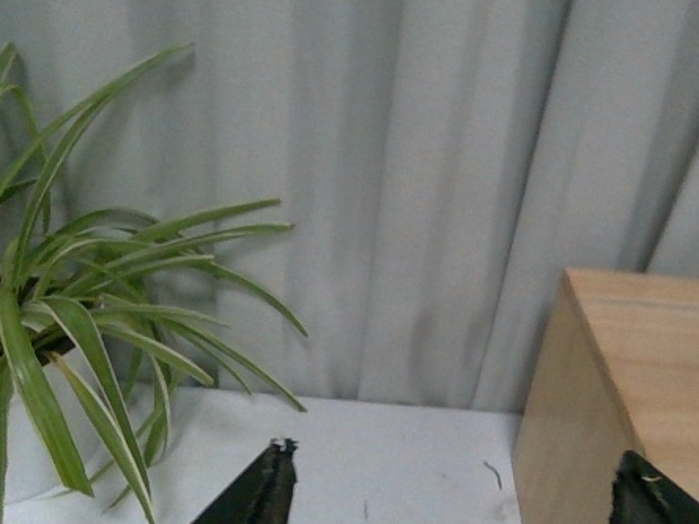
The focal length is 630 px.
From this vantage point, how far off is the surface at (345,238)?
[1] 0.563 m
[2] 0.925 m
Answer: [1] 0.563 m
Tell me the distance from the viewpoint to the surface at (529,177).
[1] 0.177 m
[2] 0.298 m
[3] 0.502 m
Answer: [3] 0.502 m
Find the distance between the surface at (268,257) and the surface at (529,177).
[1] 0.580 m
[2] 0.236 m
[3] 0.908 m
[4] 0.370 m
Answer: [2] 0.236 m
